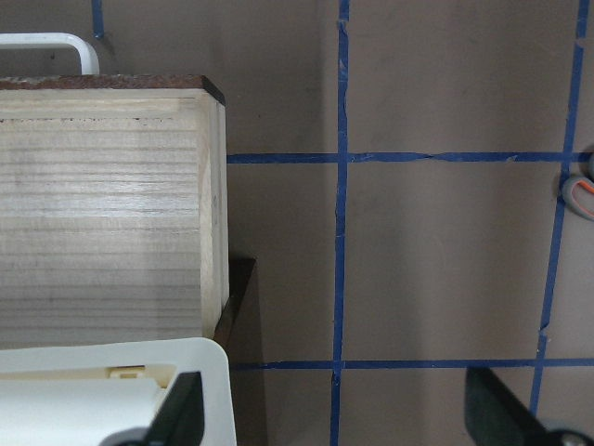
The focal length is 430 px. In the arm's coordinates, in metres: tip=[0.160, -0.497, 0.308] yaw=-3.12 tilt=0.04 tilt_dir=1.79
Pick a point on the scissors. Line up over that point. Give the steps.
Scissors: pixel (574, 181)
Going straight down, the gripper lands at: (308, 234)
Error right in the image ≈ 0.279 m
Error up in the image ≈ 0.051 m
Image right, in the arm's axes = (cos(yaw), sin(yaw)) = (cos(-3.12), sin(-3.12)) = (-1.000, -0.022)
Image up, in the arm's axes = (-sin(yaw), cos(yaw)) = (0.022, -1.000)
Move = error right × image right + error up × image up = 0.279 × (-1.000, -0.022) + 0.051 × (0.022, -1.000) = (-0.278, -0.057) m
Goal = tip + move = (0.160, -0.497) + (-0.278, -0.057) = (-0.118, -0.554) m
Length of the move = √((-0.278)² + (-0.057)²) = 0.284 m
Lined up before the move (within 0.02 m)? 0.284 ≥ 0.02, so no
